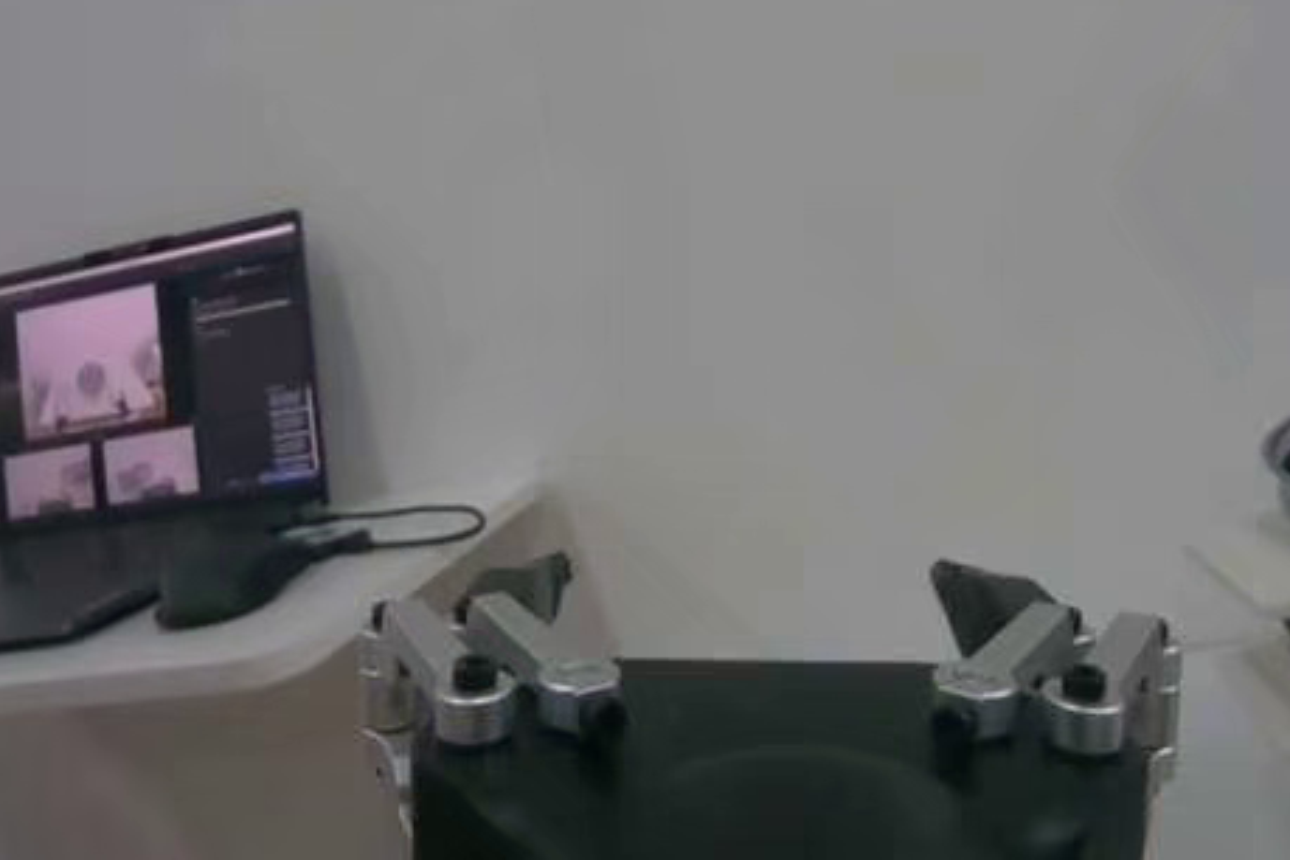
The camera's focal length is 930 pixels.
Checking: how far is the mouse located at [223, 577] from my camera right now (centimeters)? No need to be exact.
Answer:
53 centimeters
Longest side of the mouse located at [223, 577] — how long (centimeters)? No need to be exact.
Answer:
10 centimeters
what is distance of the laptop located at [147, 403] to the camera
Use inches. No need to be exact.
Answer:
33 inches
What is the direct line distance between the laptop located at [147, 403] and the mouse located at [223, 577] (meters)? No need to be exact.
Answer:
0.38 meters
